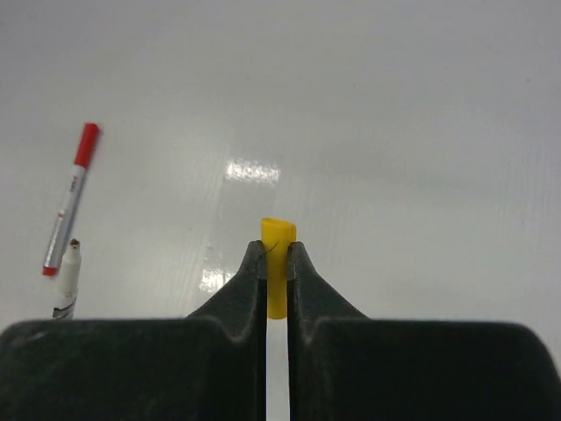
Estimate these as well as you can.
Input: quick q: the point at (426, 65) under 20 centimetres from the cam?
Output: No.
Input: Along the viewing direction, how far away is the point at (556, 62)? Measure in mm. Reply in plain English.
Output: The range from the camera to the point at (556, 62) is 290 millimetres.
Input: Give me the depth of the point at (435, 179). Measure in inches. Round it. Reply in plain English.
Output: The depth of the point at (435, 179) is 11 inches.
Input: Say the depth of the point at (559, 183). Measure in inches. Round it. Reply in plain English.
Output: Seen from the camera, the point at (559, 183) lies at a depth of 11 inches.
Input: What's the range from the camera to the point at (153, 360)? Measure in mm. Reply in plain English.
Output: From where the picture was taken, the point at (153, 360) is about 33 millimetres away.
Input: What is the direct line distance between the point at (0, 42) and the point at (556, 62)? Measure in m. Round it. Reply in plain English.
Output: In the real scene, the point at (0, 42) and the point at (556, 62) are separated by 0.54 metres, point to point.
